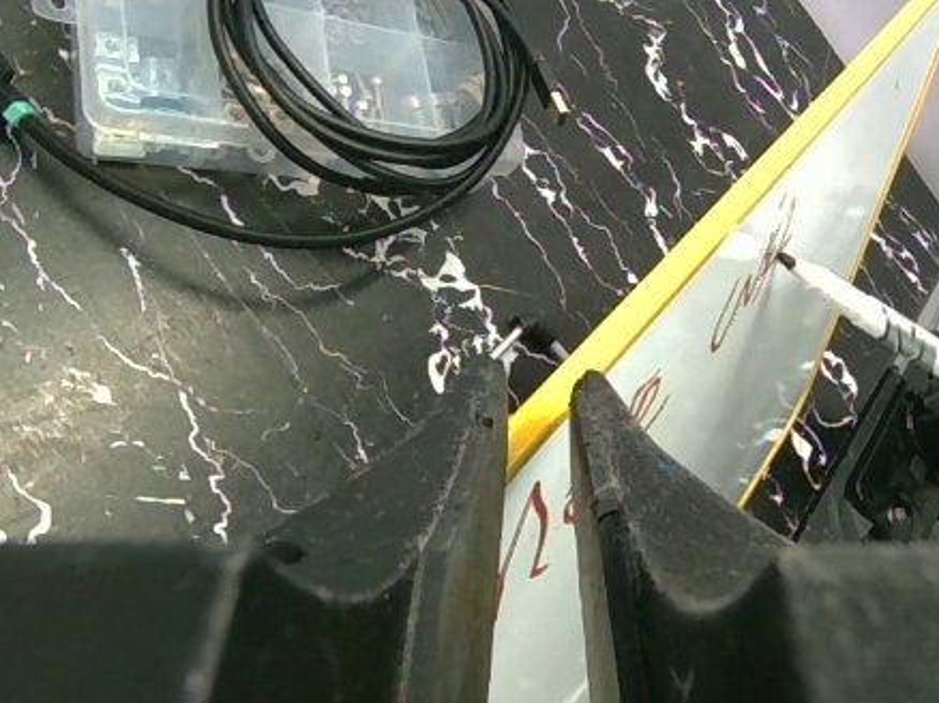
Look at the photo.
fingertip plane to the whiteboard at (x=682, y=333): 39 millimeters
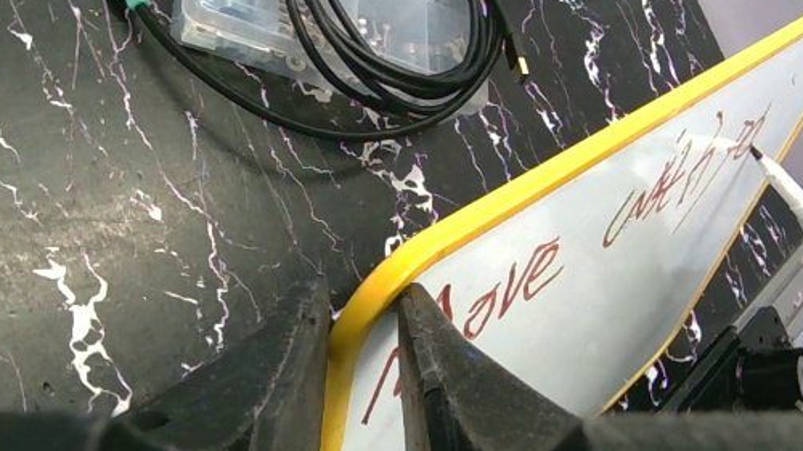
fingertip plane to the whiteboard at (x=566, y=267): 43 millimeters
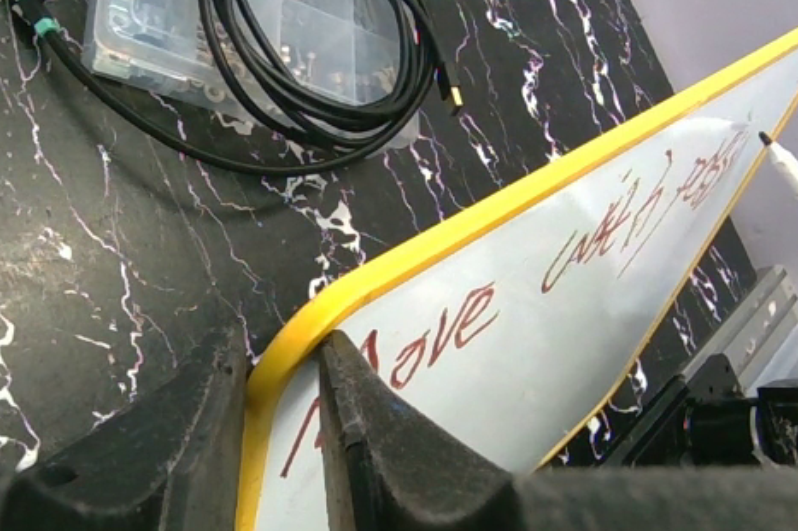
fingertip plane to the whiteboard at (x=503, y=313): 41 millimeters
